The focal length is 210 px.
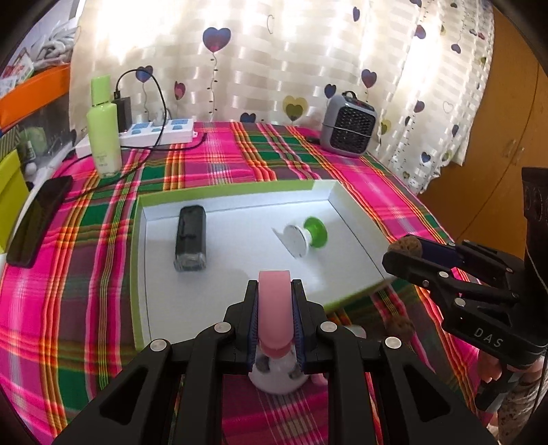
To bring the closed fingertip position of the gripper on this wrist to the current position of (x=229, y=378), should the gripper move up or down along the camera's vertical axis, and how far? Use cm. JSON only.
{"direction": "down", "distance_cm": 7.0}

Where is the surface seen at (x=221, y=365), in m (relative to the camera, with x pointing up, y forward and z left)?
(-0.049, 0.065, 0.019)

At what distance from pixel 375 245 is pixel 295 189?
116mm

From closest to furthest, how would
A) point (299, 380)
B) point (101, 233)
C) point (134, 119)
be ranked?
point (299, 380) < point (101, 233) < point (134, 119)

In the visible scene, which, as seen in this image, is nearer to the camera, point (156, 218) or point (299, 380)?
point (299, 380)

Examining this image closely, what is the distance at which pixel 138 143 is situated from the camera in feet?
0.979

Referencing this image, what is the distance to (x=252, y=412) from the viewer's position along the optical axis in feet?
0.352

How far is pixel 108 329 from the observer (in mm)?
118

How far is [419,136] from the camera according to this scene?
0.679 meters

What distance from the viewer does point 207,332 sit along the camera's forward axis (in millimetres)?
74

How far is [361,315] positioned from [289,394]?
0.100 m

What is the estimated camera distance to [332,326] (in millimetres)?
78

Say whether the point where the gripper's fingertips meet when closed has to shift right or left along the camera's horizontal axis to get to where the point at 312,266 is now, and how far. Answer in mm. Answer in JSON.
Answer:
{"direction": "right", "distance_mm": 39}

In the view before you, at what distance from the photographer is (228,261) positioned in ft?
0.626

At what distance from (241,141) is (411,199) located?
37.3 cm

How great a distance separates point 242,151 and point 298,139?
0.532ft

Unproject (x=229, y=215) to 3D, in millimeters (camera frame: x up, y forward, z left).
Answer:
(19, 230, 49)

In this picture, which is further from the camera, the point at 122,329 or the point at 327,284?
the point at 327,284

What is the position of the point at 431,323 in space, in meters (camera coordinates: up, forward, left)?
(-0.107, 0.181, -0.186)

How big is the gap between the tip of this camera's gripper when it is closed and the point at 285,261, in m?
0.076

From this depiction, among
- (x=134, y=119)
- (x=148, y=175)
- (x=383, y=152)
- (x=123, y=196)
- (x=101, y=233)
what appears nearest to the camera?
(x=101, y=233)

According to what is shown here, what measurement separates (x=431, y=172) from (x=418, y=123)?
0.230 m

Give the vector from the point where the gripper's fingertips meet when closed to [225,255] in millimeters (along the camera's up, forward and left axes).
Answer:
(14, 64, 46)

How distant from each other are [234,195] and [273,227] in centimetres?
5.5

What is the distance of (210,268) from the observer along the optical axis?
18.1 cm

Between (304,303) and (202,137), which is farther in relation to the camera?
(202,137)

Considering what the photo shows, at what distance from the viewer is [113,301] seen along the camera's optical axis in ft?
0.443
